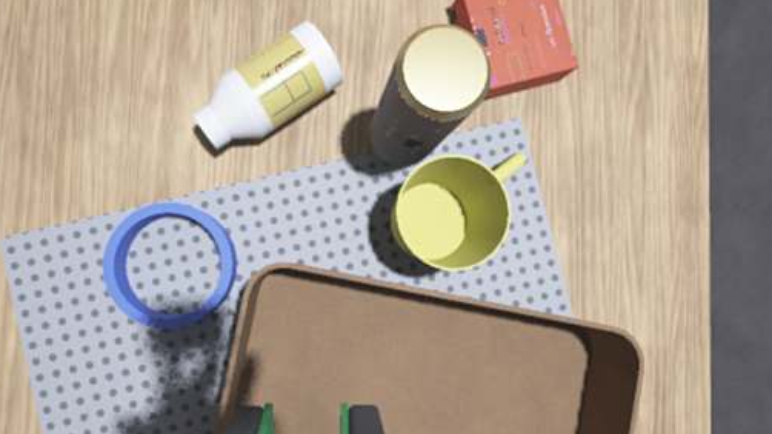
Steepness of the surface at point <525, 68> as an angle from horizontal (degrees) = 0
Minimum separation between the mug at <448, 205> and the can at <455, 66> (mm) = 9
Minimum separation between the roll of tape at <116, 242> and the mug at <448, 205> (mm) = 120
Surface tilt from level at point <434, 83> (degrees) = 0
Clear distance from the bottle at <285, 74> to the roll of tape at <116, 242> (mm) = 46
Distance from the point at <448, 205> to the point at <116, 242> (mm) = 250
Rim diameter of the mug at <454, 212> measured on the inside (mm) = 73
